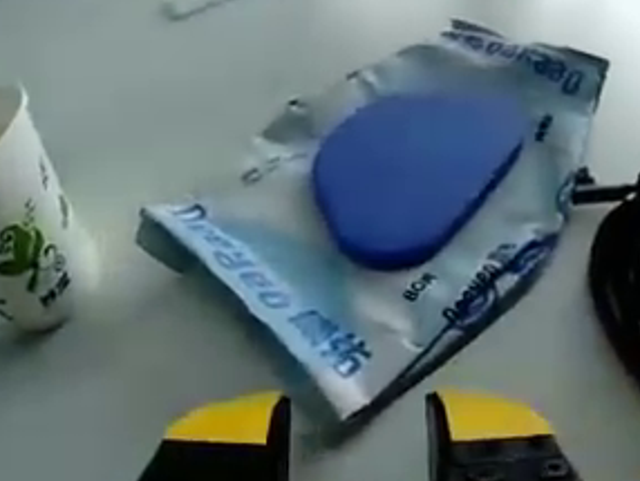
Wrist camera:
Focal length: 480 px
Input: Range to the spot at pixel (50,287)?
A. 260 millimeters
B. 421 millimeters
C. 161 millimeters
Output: C. 161 millimeters
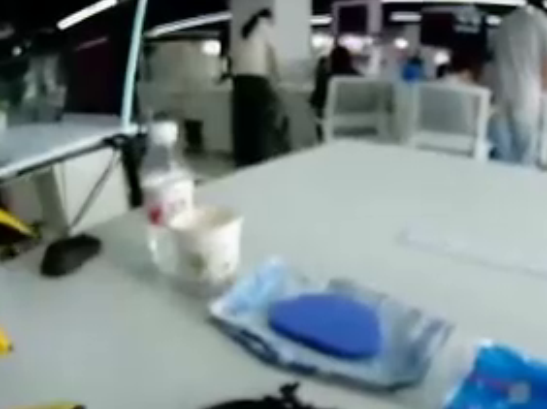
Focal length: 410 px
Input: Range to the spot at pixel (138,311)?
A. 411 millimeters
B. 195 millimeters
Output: A. 411 millimeters
